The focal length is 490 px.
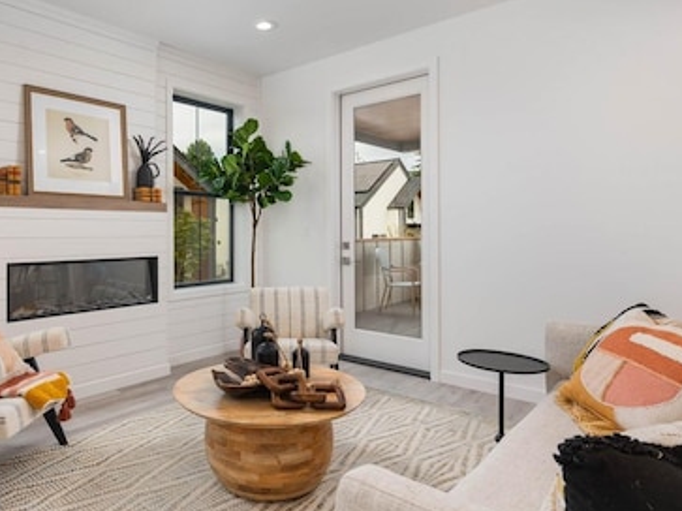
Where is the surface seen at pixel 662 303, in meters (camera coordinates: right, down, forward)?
(1.80, 0.26, 3.22)

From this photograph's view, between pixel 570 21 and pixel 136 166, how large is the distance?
3235mm

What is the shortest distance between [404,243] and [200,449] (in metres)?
2.43

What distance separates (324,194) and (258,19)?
163cm

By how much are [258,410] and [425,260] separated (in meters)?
2.28

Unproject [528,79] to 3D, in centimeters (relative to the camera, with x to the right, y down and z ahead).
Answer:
(123, -121, 355)

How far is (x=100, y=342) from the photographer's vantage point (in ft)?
11.0

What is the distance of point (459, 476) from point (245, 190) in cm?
277

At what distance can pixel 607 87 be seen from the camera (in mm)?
3313

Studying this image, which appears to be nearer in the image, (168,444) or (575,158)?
(168,444)

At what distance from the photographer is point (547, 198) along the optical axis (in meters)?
3.53

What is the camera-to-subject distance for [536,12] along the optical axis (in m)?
3.50

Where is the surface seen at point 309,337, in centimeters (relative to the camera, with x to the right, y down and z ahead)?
(-27, 60, 366)

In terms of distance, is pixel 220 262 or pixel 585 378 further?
pixel 220 262

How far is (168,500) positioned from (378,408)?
5.17ft

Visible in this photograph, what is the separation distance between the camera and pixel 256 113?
485 cm

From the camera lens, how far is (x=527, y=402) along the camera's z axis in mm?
3637

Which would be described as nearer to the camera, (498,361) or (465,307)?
(498,361)

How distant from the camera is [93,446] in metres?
2.50

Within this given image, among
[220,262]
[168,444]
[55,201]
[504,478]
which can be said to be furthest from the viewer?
[220,262]

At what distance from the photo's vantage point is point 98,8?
315 cm

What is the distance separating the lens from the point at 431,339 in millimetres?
4043

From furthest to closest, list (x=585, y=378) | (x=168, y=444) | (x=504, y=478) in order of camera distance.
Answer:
(x=168, y=444)
(x=585, y=378)
(x=504, y=478)
